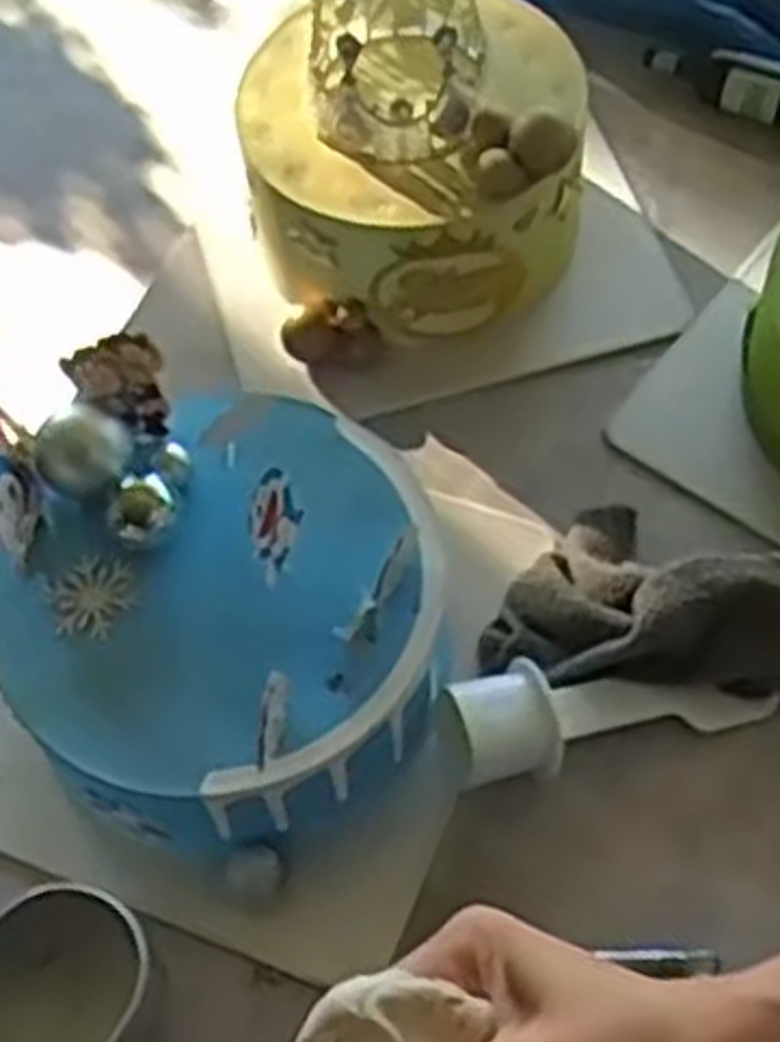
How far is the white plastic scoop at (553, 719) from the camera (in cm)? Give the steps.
Edge pixels: (464, 761), (779, 696)
Actual size: about 15.6 cm
Apparent size = sqrt((779 - 464)^2 + (761 - 696)^2) = 322 px
Focal length: about 1410 px
Distance = focal length * actual size / apparent size = 1410 * 15.6 / 322 = 68.3 cm
